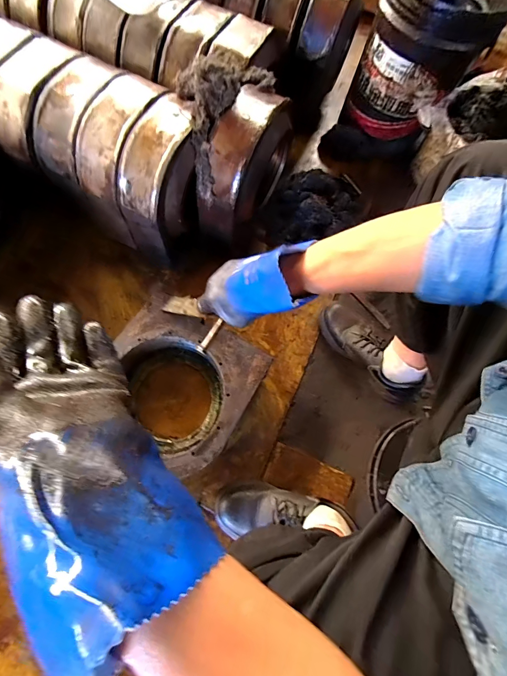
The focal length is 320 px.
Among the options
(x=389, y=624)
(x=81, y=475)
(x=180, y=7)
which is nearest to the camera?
(x=81, y=475)

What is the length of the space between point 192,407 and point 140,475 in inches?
21.55

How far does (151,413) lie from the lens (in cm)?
71.0

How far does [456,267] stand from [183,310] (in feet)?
1.430

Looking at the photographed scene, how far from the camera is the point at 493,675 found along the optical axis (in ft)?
0.700

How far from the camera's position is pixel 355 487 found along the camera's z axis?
713 millimetres

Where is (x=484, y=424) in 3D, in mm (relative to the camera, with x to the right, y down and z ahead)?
(200, 75, 299)

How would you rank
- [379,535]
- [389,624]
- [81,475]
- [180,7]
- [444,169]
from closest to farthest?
[81,475] < [389,624] < [379,535] < [444,169] < [180,7]

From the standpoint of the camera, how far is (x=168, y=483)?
21.7 cm

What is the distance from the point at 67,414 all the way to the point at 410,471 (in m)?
0.401

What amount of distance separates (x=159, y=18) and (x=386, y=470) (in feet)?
3.459

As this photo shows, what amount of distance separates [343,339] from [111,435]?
63.0cm

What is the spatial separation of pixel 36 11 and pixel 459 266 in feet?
3.537

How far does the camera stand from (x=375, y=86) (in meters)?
0.851

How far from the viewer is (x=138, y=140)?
0.557m

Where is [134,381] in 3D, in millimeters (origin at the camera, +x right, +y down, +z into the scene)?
(-265, 94, 709)

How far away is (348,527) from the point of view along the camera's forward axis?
1.898 ft

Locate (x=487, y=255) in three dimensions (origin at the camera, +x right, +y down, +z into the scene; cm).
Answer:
(19.5, -7.0, 27.9)

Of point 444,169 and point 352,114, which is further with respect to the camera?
point 352,114

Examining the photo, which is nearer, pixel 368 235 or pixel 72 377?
pixel 72 377

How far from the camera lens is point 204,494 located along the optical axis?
2.228 ft

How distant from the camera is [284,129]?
659 mm

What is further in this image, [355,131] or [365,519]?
[355,131]
